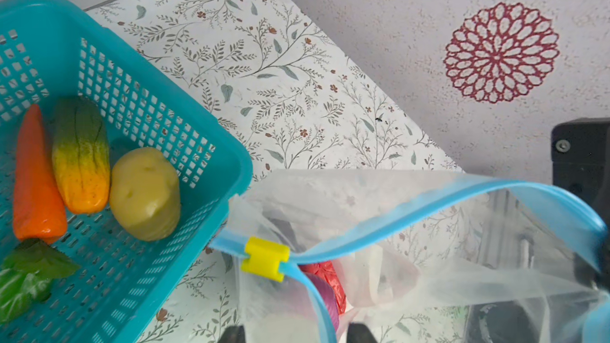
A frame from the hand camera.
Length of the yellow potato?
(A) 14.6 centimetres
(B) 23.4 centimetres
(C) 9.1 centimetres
(C) 9.1 centimetres
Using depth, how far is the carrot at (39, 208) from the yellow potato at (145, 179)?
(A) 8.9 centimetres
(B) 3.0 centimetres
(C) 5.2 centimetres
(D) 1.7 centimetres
(A) 8.9 centimetres
